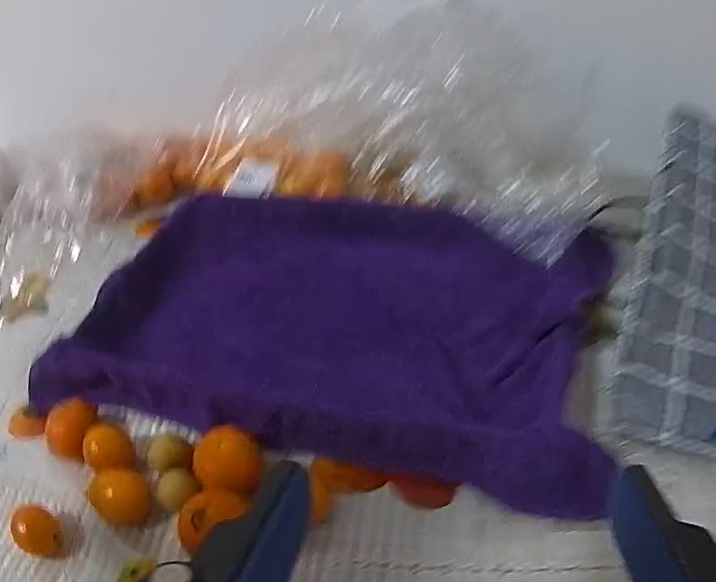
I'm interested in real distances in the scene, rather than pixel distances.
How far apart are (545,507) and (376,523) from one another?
89 millimetres

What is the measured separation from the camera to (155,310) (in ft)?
1.349

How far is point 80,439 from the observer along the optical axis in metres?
0.300

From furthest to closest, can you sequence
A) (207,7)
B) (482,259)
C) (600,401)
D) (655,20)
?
1. (207,7)
2. (655,20)
3. (482,259)
4. (600,401)

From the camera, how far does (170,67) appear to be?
572mm

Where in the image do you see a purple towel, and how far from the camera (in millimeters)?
(345, 316), 381 millimeters

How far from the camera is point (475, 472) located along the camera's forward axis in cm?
26.1

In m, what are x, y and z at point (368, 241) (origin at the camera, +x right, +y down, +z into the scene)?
(0.008, -0.040, 0.441)

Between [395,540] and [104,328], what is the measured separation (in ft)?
0.848

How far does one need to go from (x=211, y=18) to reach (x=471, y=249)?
1.283 feet

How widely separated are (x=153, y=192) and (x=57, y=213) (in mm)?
108

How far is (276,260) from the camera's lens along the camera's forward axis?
1.458ft

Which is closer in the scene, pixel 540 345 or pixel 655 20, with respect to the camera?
pixel 540 345

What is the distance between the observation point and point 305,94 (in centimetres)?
51.4

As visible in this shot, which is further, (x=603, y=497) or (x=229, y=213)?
(x=229, y=213)

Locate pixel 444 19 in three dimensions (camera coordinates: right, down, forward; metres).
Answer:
(0.073, -0.266, 0.475)

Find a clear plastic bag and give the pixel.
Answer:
(275,168)

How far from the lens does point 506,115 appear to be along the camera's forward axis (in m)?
0.401

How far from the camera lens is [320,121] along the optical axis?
1.683 feet
